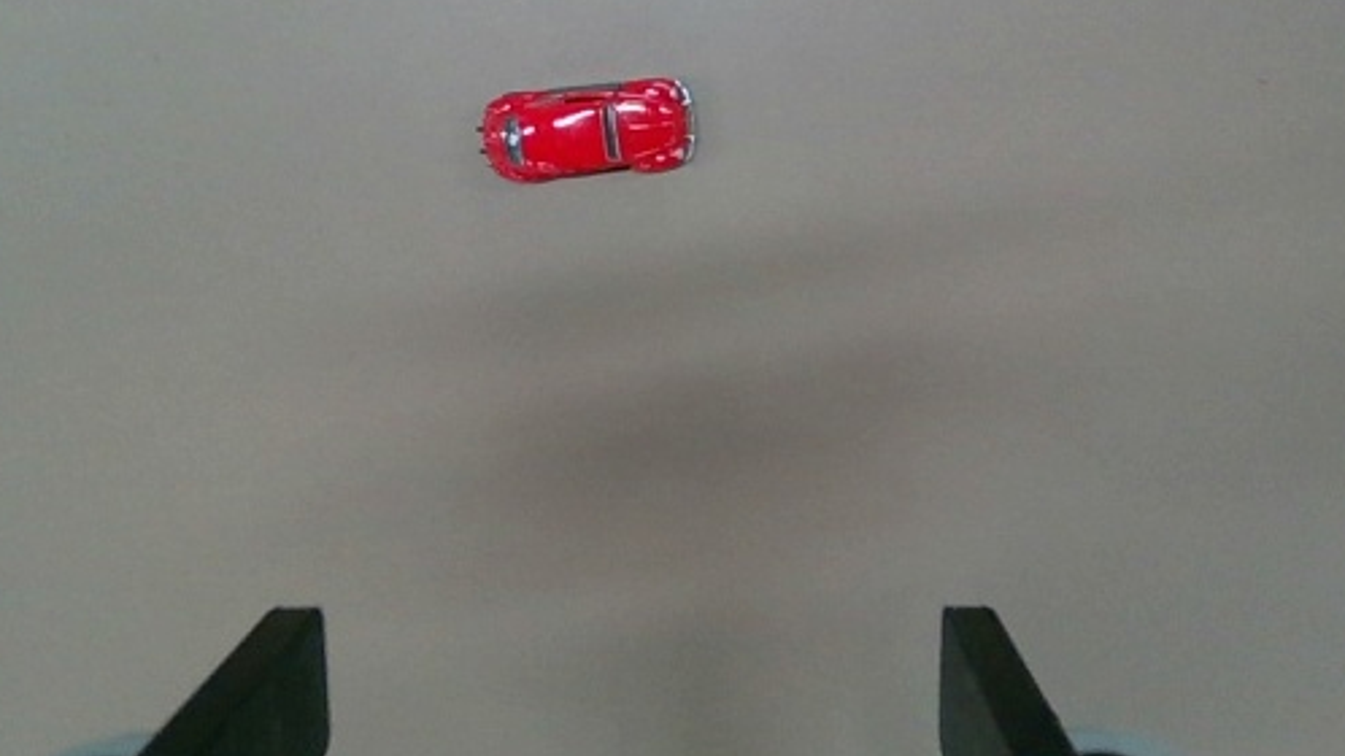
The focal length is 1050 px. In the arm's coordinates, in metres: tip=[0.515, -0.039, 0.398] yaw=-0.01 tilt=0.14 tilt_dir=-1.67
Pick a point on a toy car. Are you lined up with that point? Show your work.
Toy car: at (595, 128)
Going straight down, the gripper lands at: (692, 172)
Gap right in the picture ~ -0.050 m
Gap up in the picture ~ 0.026 m
Picture right, in the arm's axes = (cos(yaw), sin(yaw)) = (cos(-0.01), sin(-0.01)) = (1.000, -0.010)
Picture up, in the arm's axes = (-sin(yaw), cos(yaw)) = (0.010, 1.000)
Move = gap right * picture right + gap up * picture up = -0.050 * (1.000, -0.010) + 0.026 * (0.010, 1.000) = (-0.050, 0.026) m
Target = tip + move = (0.515, -0.039) + (-0.050, 0.026) = (0.465, -0.013) m
Length of the move = sqrt((-0.050)**2 + 0.026**2) = 0.056 m
Lined up (within 0.02 m)? 0.056 >= 0.02, so no
